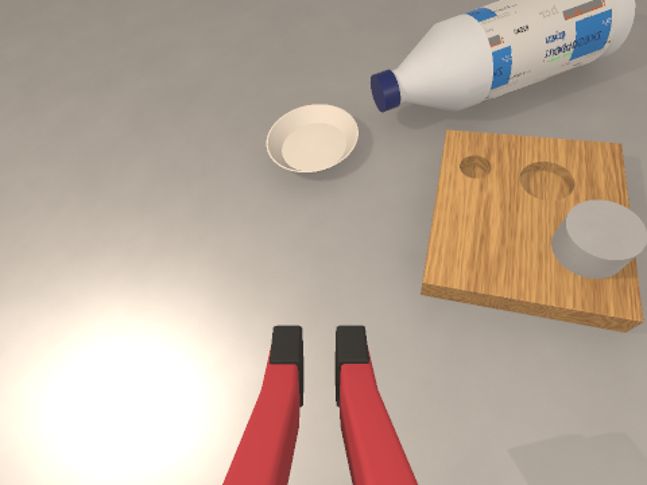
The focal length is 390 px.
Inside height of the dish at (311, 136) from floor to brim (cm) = 1.2 centimetres
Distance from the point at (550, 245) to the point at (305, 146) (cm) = 20.4 centimetres
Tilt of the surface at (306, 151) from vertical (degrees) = 90°
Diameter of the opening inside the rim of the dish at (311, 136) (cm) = 7.6 centimetres
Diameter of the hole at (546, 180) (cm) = 3.4 centimetres
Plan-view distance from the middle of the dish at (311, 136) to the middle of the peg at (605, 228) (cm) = 21.5 centimetres
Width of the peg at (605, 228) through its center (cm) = 4.0 centimetres
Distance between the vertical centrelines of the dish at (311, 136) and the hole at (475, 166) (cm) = 13.3 centimetres
